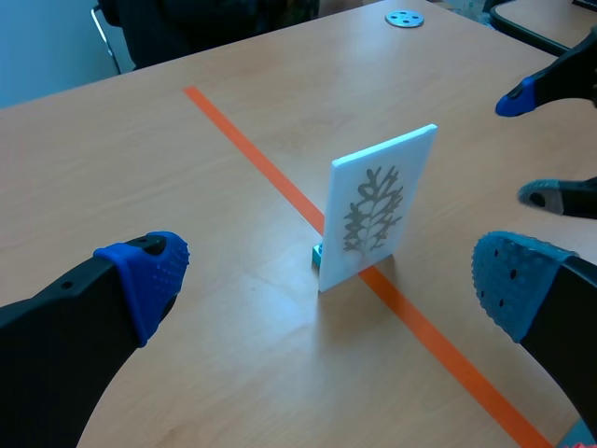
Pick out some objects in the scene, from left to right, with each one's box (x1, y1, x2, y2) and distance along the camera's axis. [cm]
1. black office chair: [91, 0, 319, 73], 79.9 cm
2. orange tape strip: [184, 87, 551, 448], 27.5 cm
3. teal plastic stand: [312, 243, 323, 268], 35.1 cm
4. white rectangular card: [319, 124, 437, 291], 27.0 cm
5. metal disc with holes: [385, 10, 424, 28], 73.0 cm

